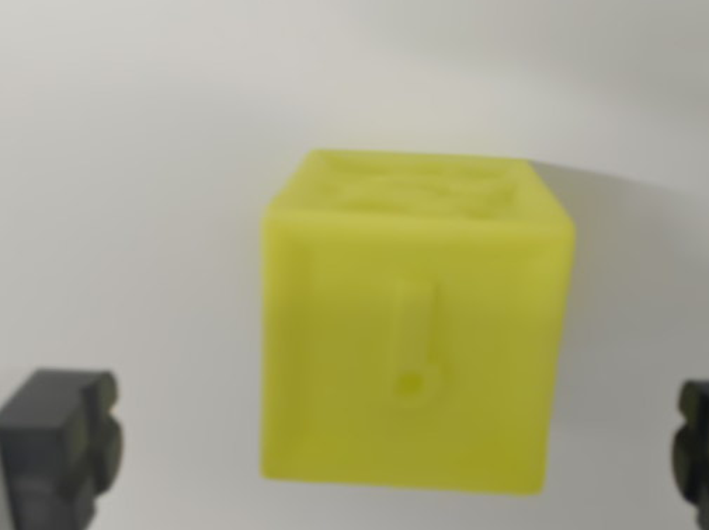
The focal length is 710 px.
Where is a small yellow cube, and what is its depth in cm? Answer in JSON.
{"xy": [416, 269], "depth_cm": 12.5}
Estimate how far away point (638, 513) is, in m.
0.191
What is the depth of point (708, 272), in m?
0.174
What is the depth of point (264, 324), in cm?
12.9
